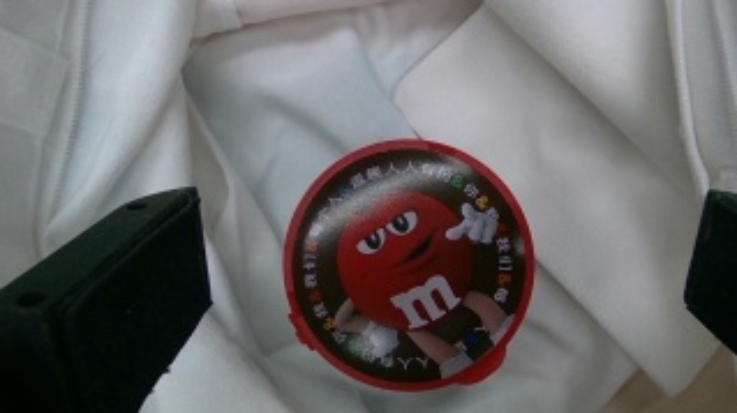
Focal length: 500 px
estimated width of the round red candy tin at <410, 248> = 6.3 cm.
